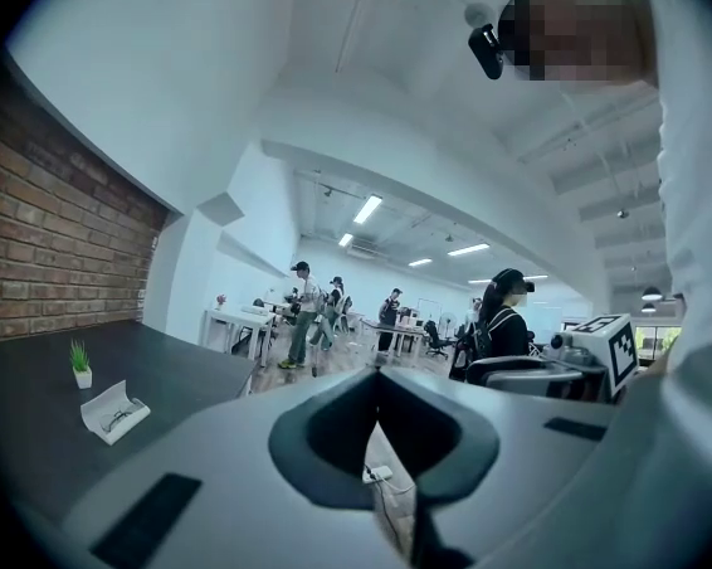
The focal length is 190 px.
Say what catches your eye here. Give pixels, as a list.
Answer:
- case (112, 411)

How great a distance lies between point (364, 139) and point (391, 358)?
386.1 centimetres

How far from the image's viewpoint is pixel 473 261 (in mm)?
4081

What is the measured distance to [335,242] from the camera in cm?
443.6

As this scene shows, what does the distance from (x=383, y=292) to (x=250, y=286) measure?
289.8cm

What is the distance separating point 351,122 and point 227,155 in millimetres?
966

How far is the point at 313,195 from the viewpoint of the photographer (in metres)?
3.525

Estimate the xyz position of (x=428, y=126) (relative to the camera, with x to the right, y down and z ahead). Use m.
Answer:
(0.669, -1.513, 1.399)

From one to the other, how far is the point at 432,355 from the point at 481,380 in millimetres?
4816

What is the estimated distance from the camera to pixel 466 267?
4.160 meters

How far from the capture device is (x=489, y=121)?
1421 millimetres

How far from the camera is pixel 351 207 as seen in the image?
12.125 feet

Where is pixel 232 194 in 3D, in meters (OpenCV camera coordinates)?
(-0.783, -0.548, 1.013)

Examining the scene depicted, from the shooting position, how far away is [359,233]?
4.753 meters

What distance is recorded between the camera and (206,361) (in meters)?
0.713

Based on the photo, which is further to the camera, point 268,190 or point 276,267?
point 276,267

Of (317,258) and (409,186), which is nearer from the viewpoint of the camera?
(409,186)

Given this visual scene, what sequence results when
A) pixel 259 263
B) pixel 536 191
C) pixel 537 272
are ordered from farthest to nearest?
pixel 537 272 > pixel 259 263 > pixel 536 191
